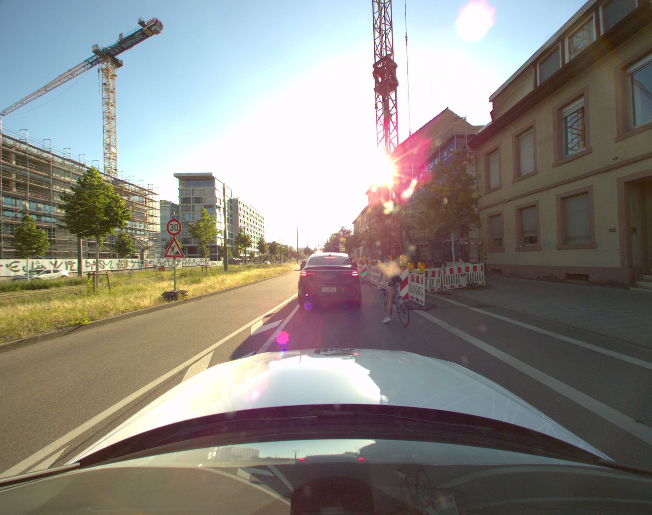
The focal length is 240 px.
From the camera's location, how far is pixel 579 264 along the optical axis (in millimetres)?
9676

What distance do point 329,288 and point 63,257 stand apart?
58.9 metres

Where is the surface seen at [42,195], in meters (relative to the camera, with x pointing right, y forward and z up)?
(-48.97, 41.50, 10.17)

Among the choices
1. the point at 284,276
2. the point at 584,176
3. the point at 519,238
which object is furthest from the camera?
the point at 284,276

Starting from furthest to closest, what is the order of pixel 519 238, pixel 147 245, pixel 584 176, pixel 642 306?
1. pixel 147 245
2. pixel 519 238
3. pixel 584 176
4. pixel 642 306

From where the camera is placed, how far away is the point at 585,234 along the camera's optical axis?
961cm

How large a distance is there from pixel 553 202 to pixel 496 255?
13.8 feet

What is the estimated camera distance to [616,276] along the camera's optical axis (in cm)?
847

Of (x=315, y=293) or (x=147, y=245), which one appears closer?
(x=315, y=293)

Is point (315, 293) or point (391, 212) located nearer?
point (315, 293)

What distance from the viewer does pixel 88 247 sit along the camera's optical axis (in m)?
47.5

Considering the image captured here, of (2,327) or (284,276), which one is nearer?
(2,327)

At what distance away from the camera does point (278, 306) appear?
25.5 ft

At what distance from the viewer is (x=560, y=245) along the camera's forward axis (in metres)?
10.4

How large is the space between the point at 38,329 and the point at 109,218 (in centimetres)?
769

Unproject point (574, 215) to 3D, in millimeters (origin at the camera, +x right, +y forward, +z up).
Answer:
(9996, 9985, 1628)

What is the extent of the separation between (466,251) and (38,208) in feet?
200

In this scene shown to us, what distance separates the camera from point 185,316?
6535 millimetres

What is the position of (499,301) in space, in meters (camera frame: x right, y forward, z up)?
(5.59, 8.06, -1.48)

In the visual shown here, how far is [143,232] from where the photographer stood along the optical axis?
205 feet

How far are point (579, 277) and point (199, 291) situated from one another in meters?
15.6

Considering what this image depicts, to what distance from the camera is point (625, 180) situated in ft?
26.7

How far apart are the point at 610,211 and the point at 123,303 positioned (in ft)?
54.0
